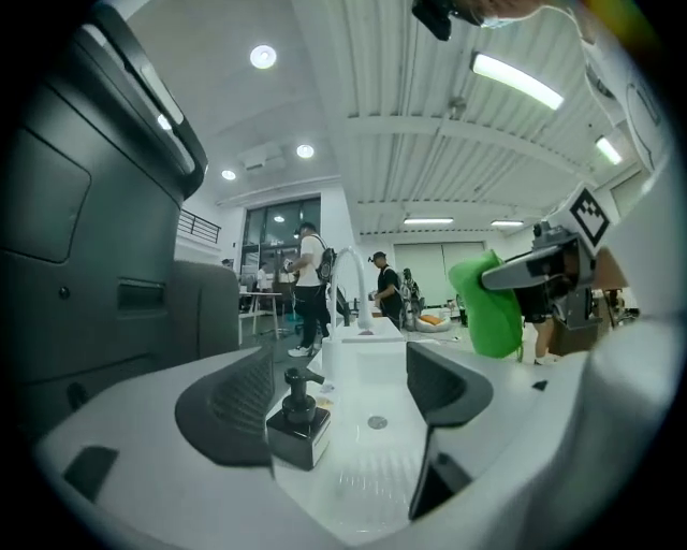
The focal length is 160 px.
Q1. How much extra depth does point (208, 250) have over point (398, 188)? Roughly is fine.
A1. 2.0 m

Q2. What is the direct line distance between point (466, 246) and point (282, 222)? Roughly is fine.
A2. 6.5 m

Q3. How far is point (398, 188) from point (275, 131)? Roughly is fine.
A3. 3.5 m

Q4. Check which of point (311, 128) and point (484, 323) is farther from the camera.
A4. point (311, 128)

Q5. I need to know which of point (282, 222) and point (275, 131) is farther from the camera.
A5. point (282, 222)

